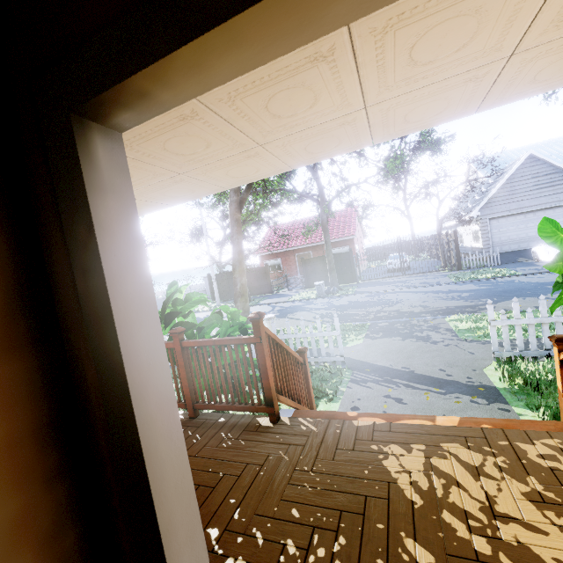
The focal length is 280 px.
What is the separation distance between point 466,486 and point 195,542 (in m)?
1.83

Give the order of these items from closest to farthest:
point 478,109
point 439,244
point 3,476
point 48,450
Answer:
point 3,476 < point 48,450 < point 478,109 < point 439,244

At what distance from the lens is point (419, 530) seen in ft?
5.29

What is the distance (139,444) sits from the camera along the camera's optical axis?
2.57 ft

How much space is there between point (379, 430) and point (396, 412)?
6.00 ft

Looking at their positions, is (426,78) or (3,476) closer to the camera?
(3,476)

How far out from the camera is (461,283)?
571 inches

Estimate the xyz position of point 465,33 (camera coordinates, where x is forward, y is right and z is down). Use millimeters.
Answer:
(1689, 1106, -1486)

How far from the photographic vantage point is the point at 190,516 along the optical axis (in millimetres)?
903

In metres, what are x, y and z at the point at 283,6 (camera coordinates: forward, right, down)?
(0.53, 0.00, -0.51)

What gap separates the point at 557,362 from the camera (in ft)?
9.73

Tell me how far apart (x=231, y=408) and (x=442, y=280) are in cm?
1646

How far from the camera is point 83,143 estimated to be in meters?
0.74

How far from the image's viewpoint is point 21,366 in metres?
0.77

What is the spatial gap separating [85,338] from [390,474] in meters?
2.20

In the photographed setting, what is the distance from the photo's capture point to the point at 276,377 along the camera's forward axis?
314 centimetres

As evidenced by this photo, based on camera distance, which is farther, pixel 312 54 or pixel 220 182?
pixel 220 182

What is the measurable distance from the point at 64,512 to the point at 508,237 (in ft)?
80.0

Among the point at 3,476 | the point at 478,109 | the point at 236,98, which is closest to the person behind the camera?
the point at 3,476

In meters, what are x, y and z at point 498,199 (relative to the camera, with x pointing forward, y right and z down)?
(18.80, 14.48, -5.49)

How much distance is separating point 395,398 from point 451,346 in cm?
283

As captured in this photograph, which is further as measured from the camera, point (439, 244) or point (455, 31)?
point (439, 244)

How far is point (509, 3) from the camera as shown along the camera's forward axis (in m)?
1.52
